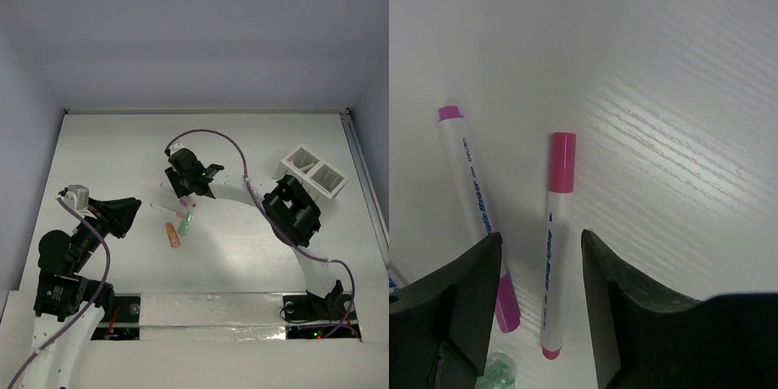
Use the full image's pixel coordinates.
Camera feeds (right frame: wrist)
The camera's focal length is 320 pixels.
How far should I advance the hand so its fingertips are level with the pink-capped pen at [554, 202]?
about 29 millimetres
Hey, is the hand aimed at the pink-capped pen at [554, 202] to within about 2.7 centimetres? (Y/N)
Y
